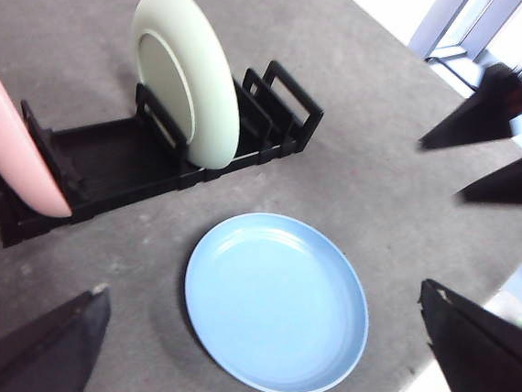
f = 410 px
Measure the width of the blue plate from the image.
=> 7.9 inches
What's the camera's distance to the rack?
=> 20.0 inches
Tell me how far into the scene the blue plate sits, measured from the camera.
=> 17.8 inches
